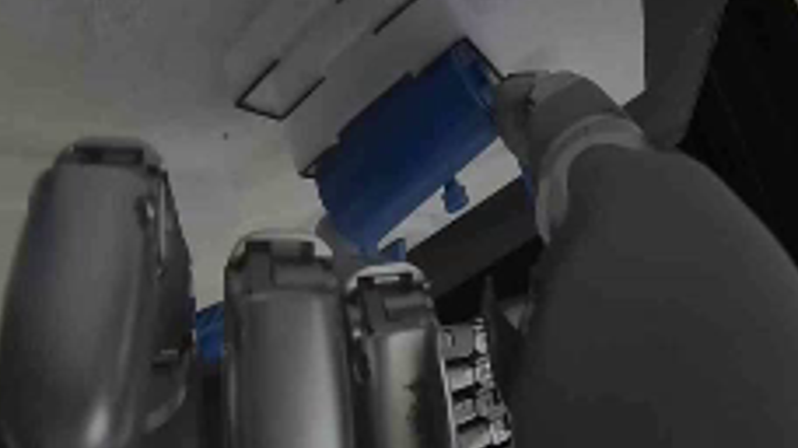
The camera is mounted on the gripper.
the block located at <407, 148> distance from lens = 0.133 m
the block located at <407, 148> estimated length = 0.059 m
